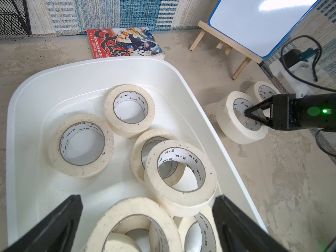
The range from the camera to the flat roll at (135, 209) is 17.5 centimeters.
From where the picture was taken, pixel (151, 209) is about 18.1 centimeters away.
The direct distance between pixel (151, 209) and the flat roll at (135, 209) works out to 2.0 centimeters.
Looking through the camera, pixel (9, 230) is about 13.5 centimeters away.
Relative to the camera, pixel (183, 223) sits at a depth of 25.5 centimeters.
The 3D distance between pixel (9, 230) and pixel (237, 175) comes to 32.7 centimeters.
